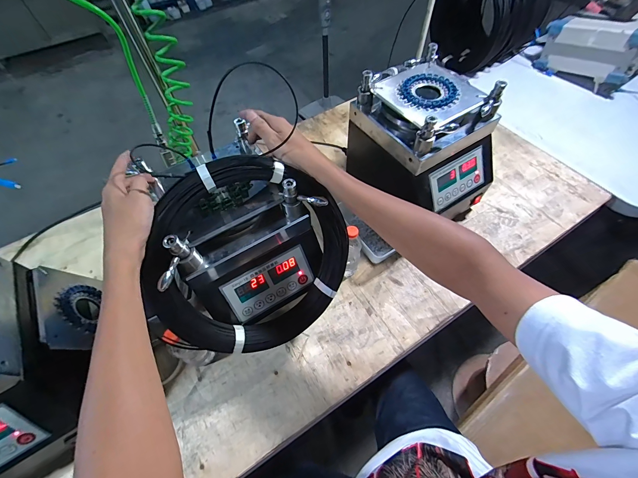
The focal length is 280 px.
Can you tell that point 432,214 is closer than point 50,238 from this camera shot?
Yes

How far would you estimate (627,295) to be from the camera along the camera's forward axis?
0.738 metres

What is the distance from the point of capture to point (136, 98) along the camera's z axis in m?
2.182

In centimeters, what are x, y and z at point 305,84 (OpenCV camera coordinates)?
(-10.9, -129.0, 233.0)

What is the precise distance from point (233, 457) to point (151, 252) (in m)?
0.385

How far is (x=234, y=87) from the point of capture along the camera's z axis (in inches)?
92.65

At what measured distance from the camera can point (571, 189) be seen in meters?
0.747

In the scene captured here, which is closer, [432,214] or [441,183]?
[432,214]

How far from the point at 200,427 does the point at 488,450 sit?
58.2 cm

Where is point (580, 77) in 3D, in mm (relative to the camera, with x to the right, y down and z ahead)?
(952, -588, 1016)

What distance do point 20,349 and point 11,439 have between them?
0.410ft

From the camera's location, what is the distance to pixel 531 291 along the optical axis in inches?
10.94

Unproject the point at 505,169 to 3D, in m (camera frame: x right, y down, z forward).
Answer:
(0.524, -0.196, 0.785)

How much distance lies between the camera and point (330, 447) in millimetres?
1087

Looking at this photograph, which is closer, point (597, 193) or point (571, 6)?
point (597, 193)

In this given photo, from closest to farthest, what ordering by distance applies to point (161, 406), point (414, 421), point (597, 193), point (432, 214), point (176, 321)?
1. point (161, 406)
2. point (432, 214)
3. point (176, 321)
4. point (414, 421)
5. point (597, 193)

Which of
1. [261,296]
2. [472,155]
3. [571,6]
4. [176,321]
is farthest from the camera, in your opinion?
[571,6]

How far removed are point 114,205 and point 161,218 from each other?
53 mm

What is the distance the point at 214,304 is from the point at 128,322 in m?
0.179

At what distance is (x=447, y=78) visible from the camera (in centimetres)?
56.3

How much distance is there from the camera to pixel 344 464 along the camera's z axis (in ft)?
3.541

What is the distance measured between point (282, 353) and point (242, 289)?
7.22 inches

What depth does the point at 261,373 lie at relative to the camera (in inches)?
21.63
